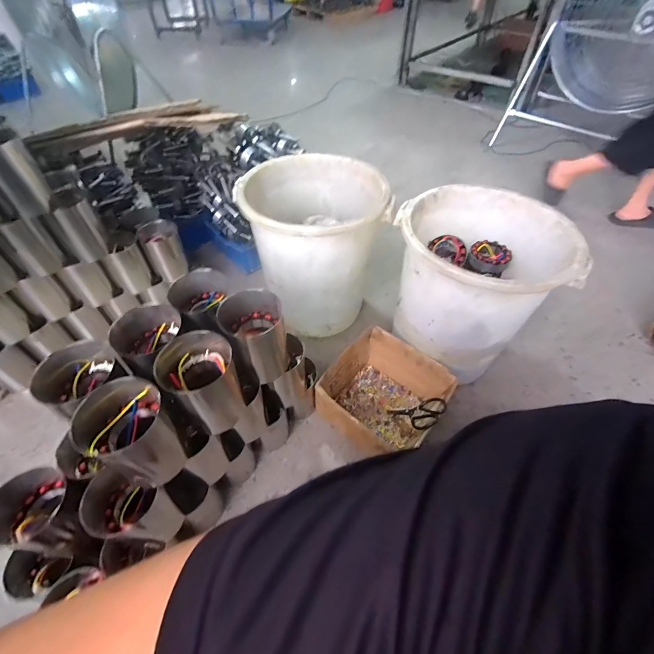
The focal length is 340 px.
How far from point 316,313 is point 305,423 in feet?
1.10

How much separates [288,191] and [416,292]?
56.6cm

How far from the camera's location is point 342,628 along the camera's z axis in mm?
126

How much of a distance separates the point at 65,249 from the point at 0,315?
249 mm

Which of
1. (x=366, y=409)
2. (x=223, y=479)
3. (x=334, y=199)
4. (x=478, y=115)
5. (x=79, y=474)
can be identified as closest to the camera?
(x=79, y=474)

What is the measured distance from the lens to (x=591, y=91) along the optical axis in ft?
6.54

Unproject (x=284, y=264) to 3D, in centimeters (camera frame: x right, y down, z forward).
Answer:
(-11.6, -17.2, 92.0)

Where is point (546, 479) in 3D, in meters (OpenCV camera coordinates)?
(0.084, 0.058, 0.128)

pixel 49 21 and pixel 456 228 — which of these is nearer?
pixel 456 228

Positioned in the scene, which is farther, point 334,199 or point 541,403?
point 334,199

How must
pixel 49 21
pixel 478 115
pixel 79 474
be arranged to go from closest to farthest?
pixel 79 474 → pixel 49 21 → pixel 478 115

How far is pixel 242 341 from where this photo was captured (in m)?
0.62

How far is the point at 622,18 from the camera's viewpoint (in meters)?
1.69

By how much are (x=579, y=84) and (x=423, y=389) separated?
2.28 metres

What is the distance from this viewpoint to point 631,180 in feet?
4.88

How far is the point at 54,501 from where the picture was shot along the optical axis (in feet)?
2.07

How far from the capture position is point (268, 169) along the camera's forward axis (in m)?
1.06

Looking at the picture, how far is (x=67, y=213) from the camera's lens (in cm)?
87.5

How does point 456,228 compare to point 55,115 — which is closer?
point 456,228

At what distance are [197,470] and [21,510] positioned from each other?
0.30 metres

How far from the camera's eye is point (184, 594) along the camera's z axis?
0.462ft

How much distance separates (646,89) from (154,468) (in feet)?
8.95

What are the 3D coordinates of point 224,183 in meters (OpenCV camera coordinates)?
(-0.339, -0.478, 1.125)
